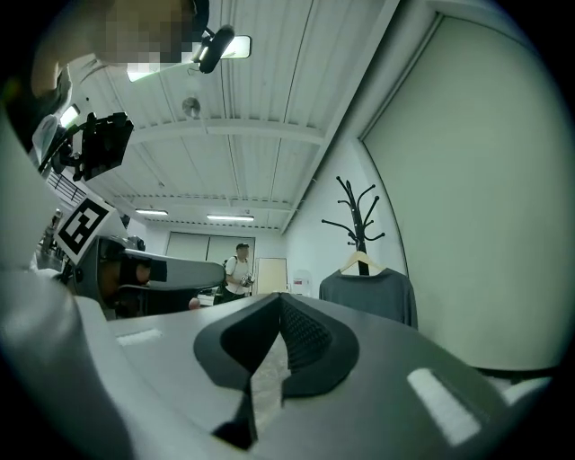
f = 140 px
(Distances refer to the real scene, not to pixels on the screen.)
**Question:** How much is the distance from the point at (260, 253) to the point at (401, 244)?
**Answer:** About 4.32 m.

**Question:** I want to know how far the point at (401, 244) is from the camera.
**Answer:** That's 0.86 m.

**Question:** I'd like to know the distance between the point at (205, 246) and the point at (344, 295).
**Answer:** It comes to 5.29 m.

